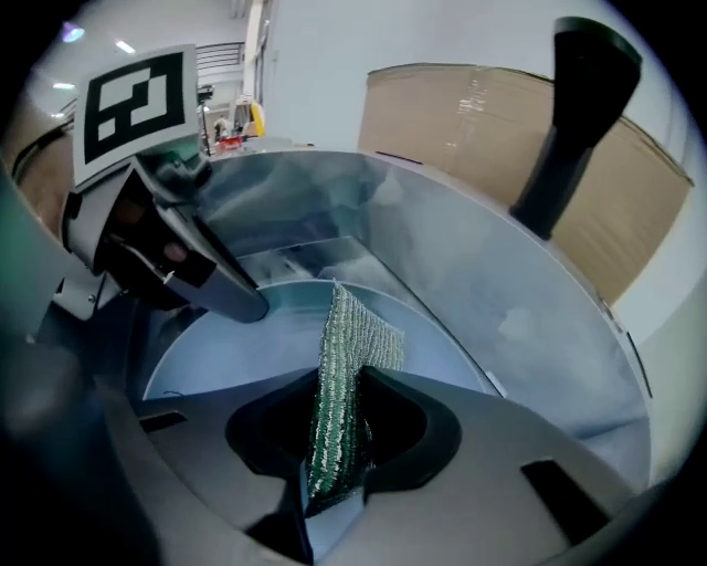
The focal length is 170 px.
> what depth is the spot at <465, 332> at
About 0.155 m from the camera.
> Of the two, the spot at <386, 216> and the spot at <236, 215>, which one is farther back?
The spot at <386, 216> is further.
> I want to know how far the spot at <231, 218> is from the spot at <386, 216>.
Roughly 0.185 m.
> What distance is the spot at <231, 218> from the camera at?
That's 0.159 m.
